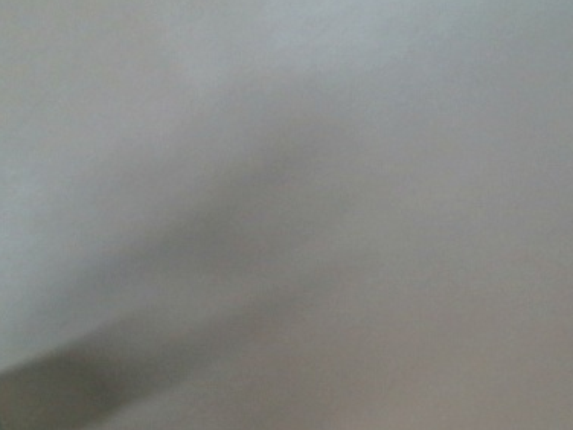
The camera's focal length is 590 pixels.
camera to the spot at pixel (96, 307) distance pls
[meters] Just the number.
0.524
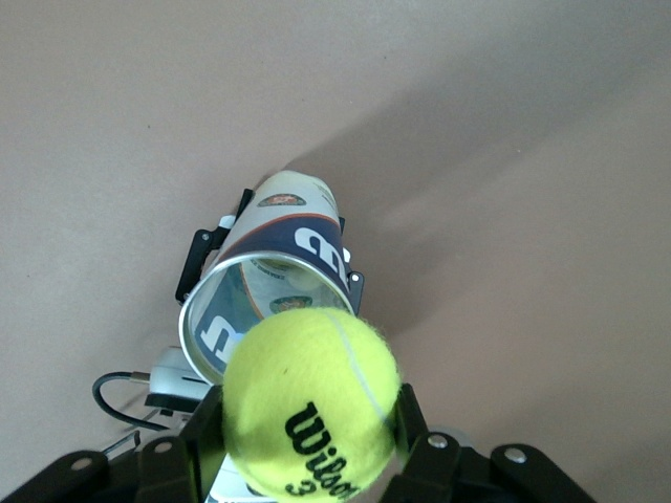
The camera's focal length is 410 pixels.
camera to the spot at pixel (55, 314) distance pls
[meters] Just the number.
0.391
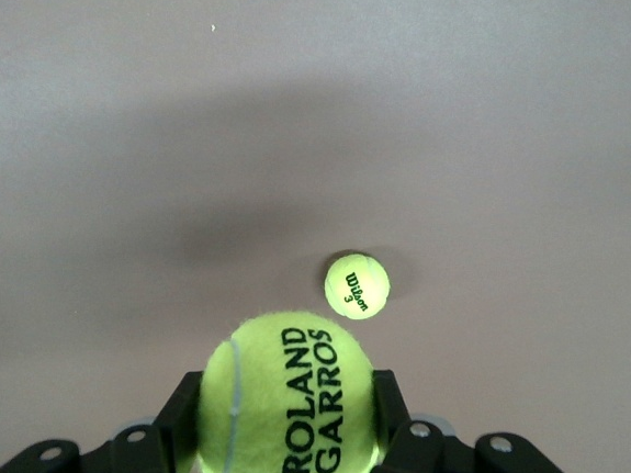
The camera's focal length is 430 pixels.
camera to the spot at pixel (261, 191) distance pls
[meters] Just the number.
0.453
